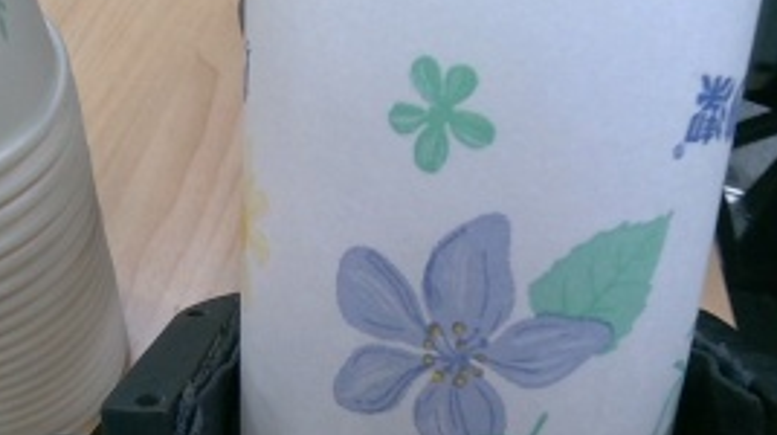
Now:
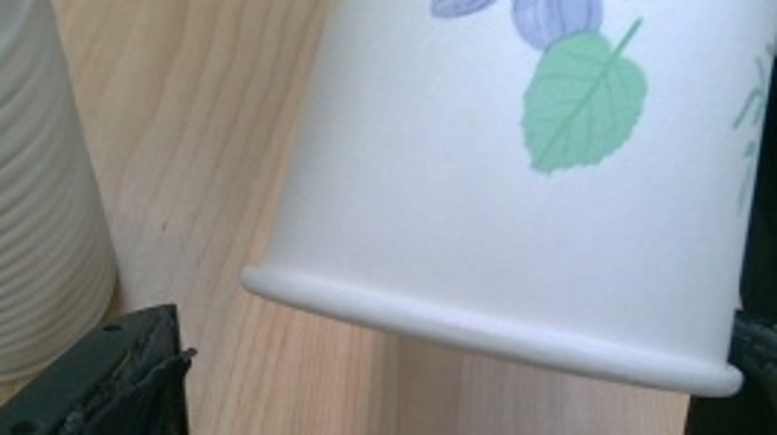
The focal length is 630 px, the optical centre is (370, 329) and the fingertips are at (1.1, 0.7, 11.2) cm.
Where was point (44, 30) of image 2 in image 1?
[69, 126]
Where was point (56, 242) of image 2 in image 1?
[70, 318]
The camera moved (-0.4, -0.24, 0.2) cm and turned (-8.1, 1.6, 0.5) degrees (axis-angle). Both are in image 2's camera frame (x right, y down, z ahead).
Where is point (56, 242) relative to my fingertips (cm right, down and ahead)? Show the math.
In image 1: (70, 318)
Lens distortion: small
Without the rotation = (70, 318) rotated by (8.1, -1.6, -0.5) degrees = (44, 230)
Disparity in x = 44 − 56 = -12 px
Pixels from centre = 44 − 370 = -326 px
Depth = (focal length × move right − pixels from centre × move ahead) / disparity = (630 × (-0.4) − (-326) × 0.2) / (-12) = (-252 − (-65.2)) / (-12) = -186.8 / (-12) = 15.6 cm
Right of the camera = (x − centre x) × depth / focal length = (56 − 370) × 15.6 / 630 = -7.8 cm
Down from the camera = (y − centre y) × depth / focal length = (242 − 329) × 15.6 / 630 = -2.2 cm
Offset = (right, down, depth) − fingertips = (-7.8, -2.2, 15.6) − (1.1, 0.7, 11.2) = (-8.9, -2.9, 4.4) cm
Would the fingertips close on that exact spot? no
